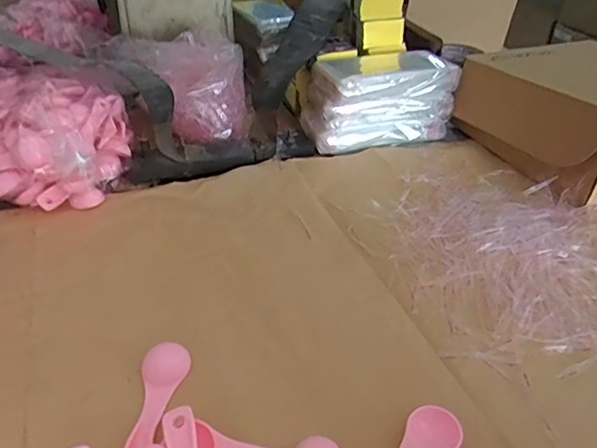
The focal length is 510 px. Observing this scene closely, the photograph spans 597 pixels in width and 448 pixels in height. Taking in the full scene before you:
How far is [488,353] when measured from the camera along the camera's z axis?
0.412m

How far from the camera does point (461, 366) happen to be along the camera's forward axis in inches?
15.83

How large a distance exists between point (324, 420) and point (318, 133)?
0.425 metres

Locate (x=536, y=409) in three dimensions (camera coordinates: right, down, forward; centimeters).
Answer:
(17.6, 13.7, 37.4)

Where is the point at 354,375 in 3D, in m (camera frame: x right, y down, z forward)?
(0.044, 0.120, 0.406)

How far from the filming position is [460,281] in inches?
18.62

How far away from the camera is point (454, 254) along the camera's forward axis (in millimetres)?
501

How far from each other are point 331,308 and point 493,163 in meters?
0.367

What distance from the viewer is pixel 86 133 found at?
562 mm

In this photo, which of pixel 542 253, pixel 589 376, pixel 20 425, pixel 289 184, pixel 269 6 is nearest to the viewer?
pixel 20 425

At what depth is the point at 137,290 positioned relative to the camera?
0.471 m

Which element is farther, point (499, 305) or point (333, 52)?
point (333, 52)

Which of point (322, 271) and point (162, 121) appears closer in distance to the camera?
point (322, 271)

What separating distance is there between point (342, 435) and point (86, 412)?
0.601 ft

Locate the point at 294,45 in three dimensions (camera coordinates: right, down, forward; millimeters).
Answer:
(-5, -250, 718)

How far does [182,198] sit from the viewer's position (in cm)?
59.9

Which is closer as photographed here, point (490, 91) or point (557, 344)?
point (557, 344)

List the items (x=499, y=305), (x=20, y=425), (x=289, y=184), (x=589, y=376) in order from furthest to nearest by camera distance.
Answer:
(x=289, y=184)
(x=499, y=305)
(x=589, y=376)
(x=20, y=425)

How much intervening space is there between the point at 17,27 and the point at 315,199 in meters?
0.631

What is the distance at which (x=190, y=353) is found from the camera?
0.414m

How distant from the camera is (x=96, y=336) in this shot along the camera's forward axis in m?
0.424

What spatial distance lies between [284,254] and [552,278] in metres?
0.261

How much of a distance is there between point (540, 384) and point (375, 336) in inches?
5.21
